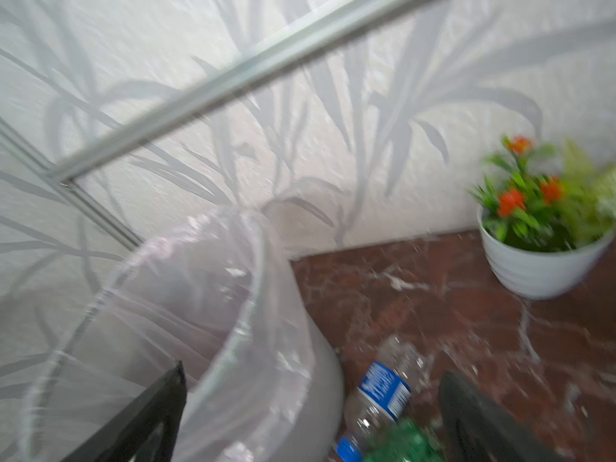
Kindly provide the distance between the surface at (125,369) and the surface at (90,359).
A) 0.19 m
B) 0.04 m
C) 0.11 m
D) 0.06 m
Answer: B
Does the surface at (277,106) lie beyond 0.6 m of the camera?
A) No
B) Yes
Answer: A
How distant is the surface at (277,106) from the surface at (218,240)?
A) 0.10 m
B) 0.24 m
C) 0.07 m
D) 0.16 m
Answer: B
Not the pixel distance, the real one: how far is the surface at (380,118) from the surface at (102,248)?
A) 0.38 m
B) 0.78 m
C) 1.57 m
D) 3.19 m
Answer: B
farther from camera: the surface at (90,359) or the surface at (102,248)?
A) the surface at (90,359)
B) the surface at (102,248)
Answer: B
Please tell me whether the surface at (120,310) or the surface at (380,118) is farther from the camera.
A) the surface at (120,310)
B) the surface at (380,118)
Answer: B
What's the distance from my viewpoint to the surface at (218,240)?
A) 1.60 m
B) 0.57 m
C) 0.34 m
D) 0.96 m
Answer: C
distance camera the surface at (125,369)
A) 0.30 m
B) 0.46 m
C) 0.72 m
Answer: A
